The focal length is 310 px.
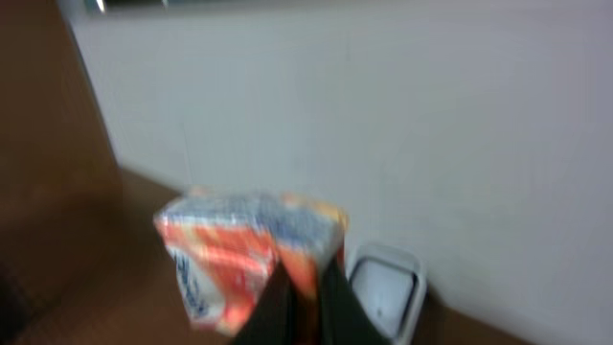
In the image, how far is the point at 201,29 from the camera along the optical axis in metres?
0.466

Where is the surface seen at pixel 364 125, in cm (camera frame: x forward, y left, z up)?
(38.0, -7.4, 5.6)

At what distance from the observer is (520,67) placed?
272mm

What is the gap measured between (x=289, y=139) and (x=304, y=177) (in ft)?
0.204

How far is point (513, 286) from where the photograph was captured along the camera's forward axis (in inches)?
13.98

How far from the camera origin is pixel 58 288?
470 millimetres

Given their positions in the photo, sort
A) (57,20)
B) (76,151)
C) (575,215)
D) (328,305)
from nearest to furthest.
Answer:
(328,305)
(575,215)
(57,20)
(76,151)

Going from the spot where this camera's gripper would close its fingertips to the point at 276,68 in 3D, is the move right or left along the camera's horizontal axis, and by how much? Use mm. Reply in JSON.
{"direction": "left", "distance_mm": 36}

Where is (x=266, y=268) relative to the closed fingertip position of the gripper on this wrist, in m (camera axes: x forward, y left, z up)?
(0.008, 0.012, 0.003)

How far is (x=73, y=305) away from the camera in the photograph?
0.441 metres

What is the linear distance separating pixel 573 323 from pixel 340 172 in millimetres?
307

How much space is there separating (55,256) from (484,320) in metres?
0.677

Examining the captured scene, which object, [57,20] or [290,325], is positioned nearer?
[290,325]

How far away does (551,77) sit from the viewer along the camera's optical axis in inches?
10.33

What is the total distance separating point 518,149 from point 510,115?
0.035 metres

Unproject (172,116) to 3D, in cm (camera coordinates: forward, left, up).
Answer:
(60.1, 25.4, 10.6)

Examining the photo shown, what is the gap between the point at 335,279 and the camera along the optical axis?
77mm

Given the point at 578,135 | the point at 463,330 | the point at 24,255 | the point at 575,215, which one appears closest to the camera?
the point at 578,135

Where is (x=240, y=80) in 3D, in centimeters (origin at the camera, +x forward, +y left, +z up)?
(46.3, 9.3, 13.4)

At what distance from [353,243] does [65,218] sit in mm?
598

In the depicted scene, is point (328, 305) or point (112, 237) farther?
point (112, 237)

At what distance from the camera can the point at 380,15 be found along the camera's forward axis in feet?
1.045

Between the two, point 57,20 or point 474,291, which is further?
point 57,20

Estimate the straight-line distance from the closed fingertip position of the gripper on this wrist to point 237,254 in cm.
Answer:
2.5

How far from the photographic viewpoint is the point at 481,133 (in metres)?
0.311

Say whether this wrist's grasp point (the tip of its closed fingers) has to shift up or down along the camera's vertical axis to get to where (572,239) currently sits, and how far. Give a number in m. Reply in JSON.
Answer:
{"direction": "down", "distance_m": 0.032}

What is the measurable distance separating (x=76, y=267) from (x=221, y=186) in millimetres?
270
